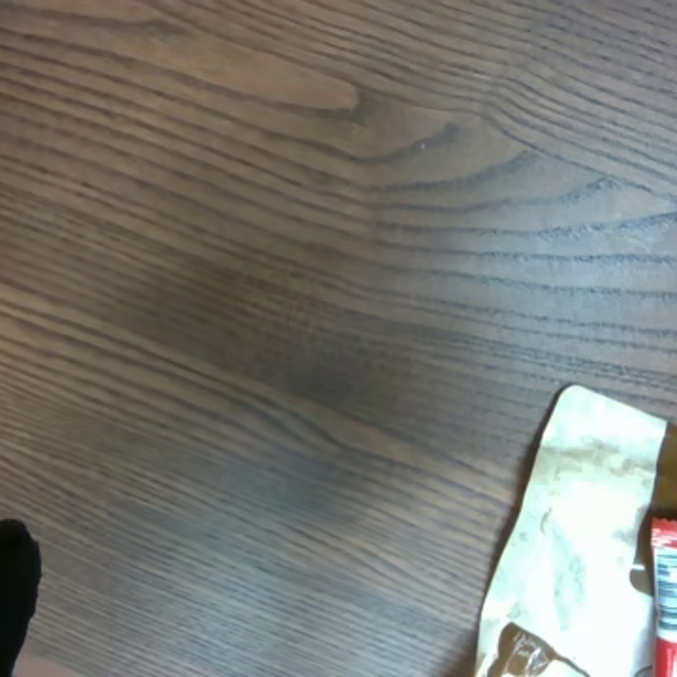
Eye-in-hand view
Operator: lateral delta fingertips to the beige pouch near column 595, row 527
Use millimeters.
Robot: 99 mm to the right
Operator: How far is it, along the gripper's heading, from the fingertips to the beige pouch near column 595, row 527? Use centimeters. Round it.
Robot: ~12 cm
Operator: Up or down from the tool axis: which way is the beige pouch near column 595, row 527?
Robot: down
